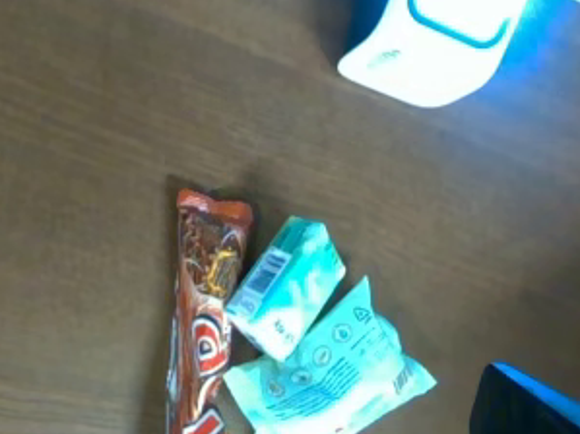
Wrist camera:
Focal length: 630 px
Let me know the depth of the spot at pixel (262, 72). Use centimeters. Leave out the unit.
42.6
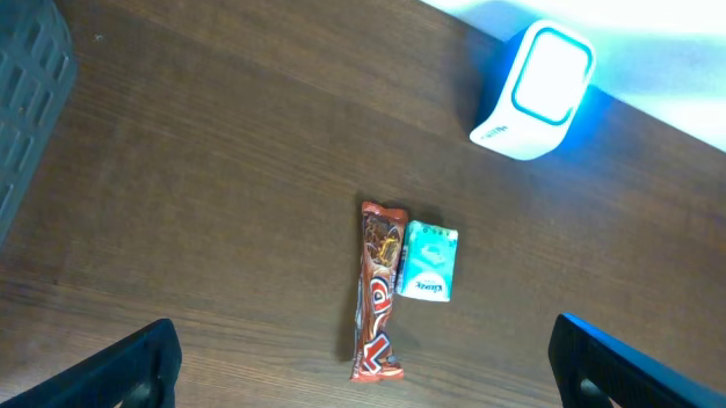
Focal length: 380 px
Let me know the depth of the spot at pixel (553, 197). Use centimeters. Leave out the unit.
46.9
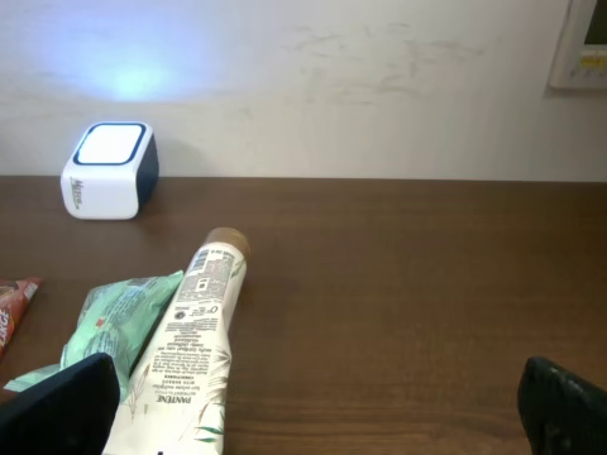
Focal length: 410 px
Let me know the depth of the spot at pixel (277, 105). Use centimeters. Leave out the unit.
58.2
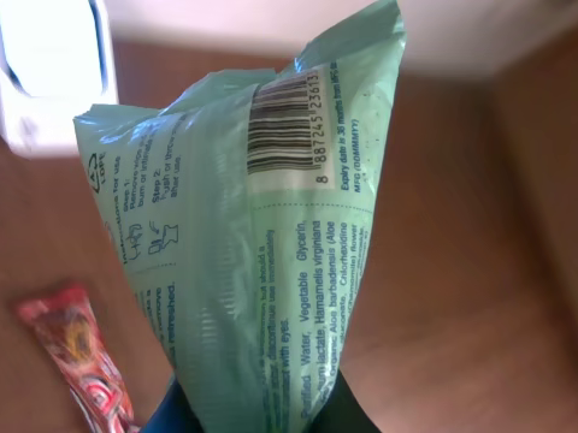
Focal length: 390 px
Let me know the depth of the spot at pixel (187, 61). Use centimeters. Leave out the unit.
45.0
